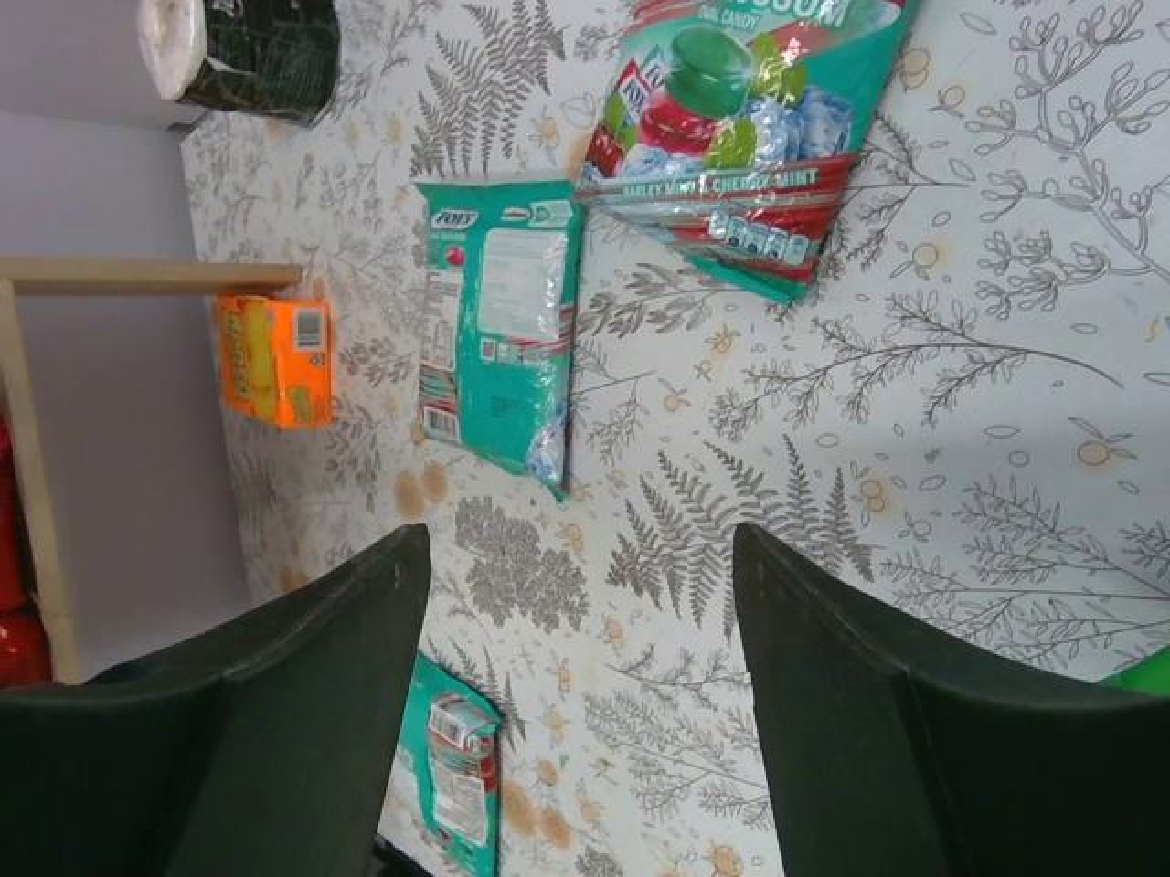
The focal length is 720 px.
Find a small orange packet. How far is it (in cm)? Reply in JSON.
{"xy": [276, 359], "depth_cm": 57.7}
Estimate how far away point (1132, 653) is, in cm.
23.9
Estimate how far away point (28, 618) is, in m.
0.516
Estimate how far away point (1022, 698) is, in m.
0.061
